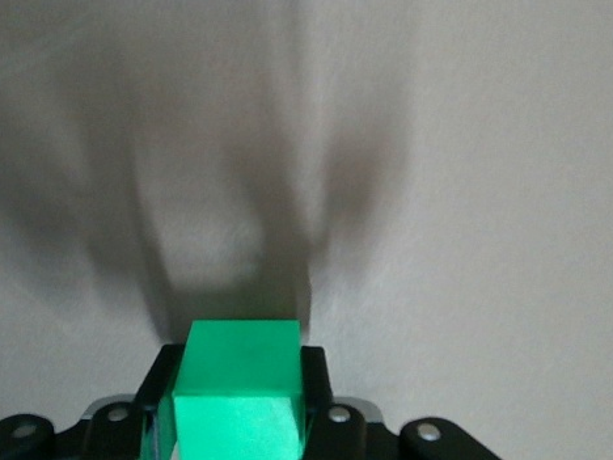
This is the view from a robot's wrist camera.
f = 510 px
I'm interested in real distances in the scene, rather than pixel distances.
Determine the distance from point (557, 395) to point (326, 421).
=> 11.6 centimetres
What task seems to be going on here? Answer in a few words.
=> Gripping a green block
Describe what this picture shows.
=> A green block sits between the black jaws of a gripper in front of a plain, pale surface with soft shadows on it.
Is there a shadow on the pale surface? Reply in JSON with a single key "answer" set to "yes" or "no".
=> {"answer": "yes"}
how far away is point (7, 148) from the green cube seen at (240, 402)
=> 9.6 centimetres
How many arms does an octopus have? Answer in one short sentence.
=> An octopus has eight arms.
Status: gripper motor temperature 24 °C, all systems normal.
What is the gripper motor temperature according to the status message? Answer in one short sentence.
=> The gripper motor temperature is 24 °C.
